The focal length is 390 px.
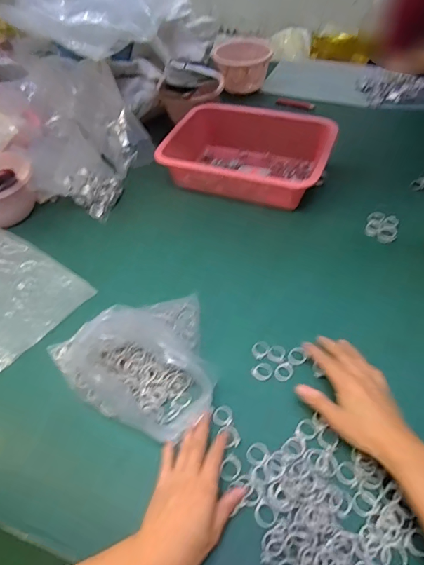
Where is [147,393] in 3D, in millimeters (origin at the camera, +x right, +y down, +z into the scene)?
(-80, 136, 479)

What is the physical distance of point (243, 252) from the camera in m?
0.66

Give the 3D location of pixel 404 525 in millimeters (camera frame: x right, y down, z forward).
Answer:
(186, 235, 378)

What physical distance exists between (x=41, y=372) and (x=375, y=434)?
1.376 feet

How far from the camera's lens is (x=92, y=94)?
708mm

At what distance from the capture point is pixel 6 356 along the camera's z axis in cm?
54.5

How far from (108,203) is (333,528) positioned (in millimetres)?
617

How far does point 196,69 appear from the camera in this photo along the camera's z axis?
82.3cm

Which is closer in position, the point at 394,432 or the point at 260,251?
the point at 394,432

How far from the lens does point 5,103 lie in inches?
31.37

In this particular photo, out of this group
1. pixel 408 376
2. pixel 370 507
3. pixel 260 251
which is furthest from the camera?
pixel 260 251

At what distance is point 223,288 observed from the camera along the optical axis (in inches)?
24.74

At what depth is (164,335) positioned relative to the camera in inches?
20.78

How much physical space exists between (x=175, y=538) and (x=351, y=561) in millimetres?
165

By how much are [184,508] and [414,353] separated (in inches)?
14.69

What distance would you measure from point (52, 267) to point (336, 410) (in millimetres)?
485

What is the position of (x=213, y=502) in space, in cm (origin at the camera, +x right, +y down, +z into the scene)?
(0.1, 21.4, 37.8)

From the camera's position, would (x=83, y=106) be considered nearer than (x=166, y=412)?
No

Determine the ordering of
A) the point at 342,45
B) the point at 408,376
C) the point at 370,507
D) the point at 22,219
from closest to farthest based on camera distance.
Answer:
the point at 370,507, the point at 408,376, the point at 22,219, the point at 342,45

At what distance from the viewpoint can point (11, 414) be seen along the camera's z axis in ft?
1.65

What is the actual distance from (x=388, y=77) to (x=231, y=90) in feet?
1.34

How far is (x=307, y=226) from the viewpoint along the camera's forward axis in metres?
0.69

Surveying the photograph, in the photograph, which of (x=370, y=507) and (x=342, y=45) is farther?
(x=342, y=45)
